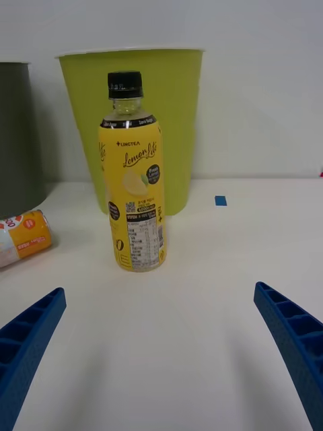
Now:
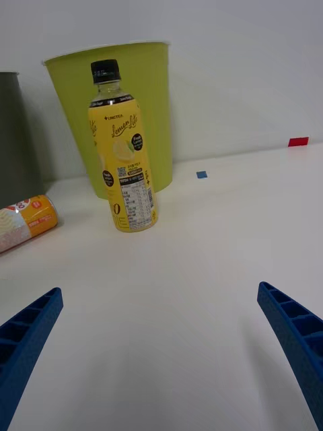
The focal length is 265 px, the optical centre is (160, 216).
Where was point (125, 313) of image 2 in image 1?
[111, 404]
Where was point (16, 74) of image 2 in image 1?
[27, 64]
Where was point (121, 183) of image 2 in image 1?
[128, 219]
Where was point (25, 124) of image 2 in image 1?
[31, 122]
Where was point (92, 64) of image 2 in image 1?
[109, 74]
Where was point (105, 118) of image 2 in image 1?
[117, 143]
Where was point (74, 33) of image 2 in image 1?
[97, 23]
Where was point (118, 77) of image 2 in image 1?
[140, 94]
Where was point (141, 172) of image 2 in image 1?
[154, 208]
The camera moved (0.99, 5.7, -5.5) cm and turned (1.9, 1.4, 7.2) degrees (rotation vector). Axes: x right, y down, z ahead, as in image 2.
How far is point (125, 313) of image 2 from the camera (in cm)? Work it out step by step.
In image 1: (111, 404)
Lens distortion: too large to triangulate
Depth ≈ 23.6 cm
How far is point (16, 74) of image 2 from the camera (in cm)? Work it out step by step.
In image 1: (27, 64)
Lens distortion: small
Corrected for the turn = (27, 64) rotated by (-1.9, -1.4, -7.2) degrees = (4, 92)
Shift in y = 92 - 74 = 18 px
Pixels from centre = 92 - 216 = -124 px
Depth = (focal length * move down - pixels from centre * move ahead) / shift = (265 * 5.7 - (-124) * (-5.5)) / 18 = (1510.5 - 682) / 18 = 828.5 / 18 = 46.0 cm
